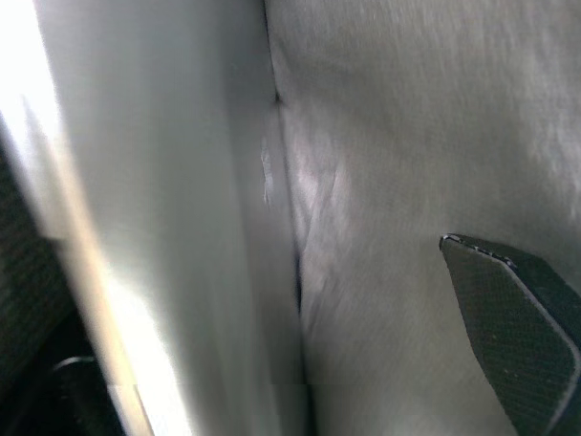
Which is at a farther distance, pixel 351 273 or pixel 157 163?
pixel 351 273

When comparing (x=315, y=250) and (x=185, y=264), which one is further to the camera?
(x=315, y=250)

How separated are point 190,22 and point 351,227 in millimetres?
86

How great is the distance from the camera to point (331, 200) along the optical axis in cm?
14.3

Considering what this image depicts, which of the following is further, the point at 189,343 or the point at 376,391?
the point at 376,391

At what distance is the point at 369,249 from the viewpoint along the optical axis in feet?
0.453

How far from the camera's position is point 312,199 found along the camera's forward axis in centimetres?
14.8

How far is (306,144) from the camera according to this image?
143 millimetres

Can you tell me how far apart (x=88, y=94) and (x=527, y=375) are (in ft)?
0.326

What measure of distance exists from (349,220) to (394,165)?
29mm

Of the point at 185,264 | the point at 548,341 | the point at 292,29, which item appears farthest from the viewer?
the point at 292,29

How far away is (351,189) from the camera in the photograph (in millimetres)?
136

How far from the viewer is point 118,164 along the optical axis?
3.01 inches

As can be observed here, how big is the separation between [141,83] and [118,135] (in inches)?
0.50

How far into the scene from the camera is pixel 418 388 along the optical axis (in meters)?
0.137

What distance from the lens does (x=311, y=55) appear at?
0.427ft

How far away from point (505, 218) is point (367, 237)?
51mm

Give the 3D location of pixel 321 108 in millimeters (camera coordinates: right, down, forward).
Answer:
(11, -40, 135)

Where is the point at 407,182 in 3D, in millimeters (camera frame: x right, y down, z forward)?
(37, -11, 117)

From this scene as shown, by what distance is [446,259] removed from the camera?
0.097 meters

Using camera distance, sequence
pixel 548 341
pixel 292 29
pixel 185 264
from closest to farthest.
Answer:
pixel 548 341 < pixel 185 264 < pixel 292 29

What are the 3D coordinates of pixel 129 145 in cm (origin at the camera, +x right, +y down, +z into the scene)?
(-3.4, -1.5, 7.8)

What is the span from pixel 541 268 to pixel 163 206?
7.9 cm
